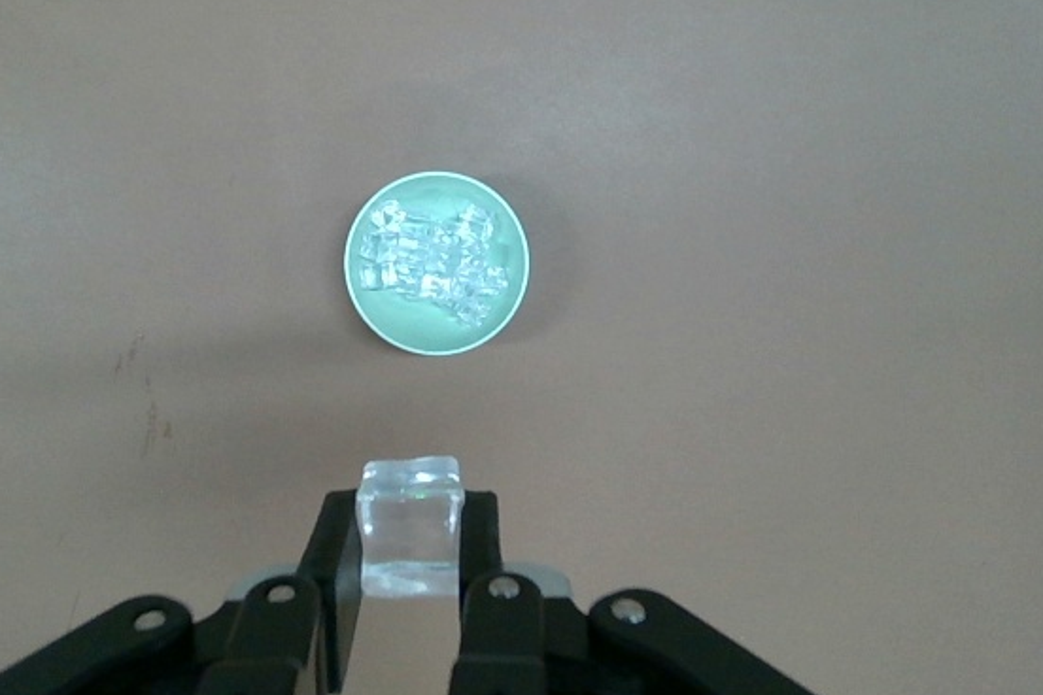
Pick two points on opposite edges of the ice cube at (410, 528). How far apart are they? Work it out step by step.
Physical size ≈ 2.8 cm
Edge pixels: (410, 459), (410, 597)
Size in the image = 597 - 459 = 138 px
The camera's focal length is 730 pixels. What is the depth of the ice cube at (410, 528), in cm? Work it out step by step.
Depth = focal length · physical size / size in the image = 730 · 2.8 / 138 = 14.8 cm
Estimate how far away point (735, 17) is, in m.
0.569
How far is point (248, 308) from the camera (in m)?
0.588
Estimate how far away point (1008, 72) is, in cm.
57.1
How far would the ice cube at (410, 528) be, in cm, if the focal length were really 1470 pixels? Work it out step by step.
Depth = focal length · physical size / size in the image = 1470 · 2.8 / 138 = 29.8 cm
